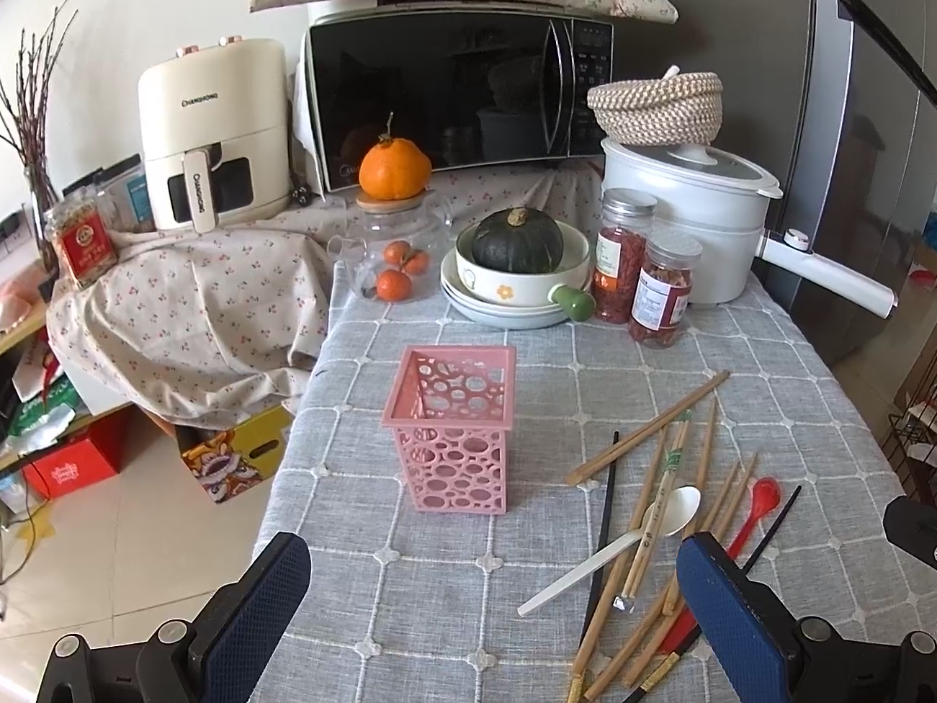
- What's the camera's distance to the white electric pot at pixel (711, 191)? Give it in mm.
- The camera is 402 mm from the white electric pot at pixel (711, 191).
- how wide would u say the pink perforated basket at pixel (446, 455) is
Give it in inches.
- That'd be about 2.9 in.
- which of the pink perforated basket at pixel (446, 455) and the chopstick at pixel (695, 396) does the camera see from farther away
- The chopstick.
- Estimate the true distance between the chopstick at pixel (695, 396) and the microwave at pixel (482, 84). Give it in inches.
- Best guess: 19.9 in.
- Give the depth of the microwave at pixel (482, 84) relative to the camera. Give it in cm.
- About 50.3 cm from the camera.
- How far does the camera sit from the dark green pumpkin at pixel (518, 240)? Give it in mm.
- I'd say 435 mm.
